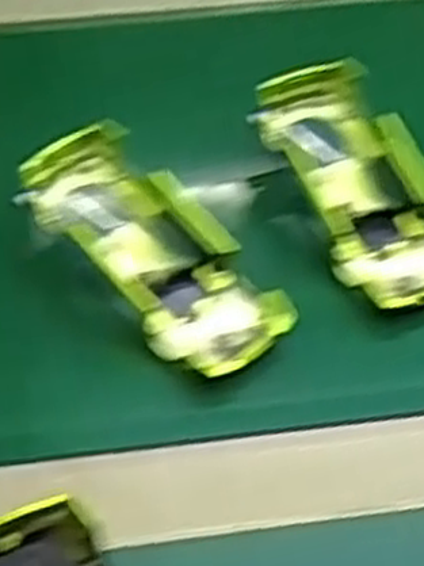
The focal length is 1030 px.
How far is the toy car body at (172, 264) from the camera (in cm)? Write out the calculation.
Endpoints: (61, 137), (276, 341)
Real size ≈ 13.5 cm
Size in pixels = √((276 − 61)² + (341 − 137)²) = 296 px
Distance from the camera = focal length × real size / size in pixels = 1030 × 13.5 / 296 = 47.0 cm
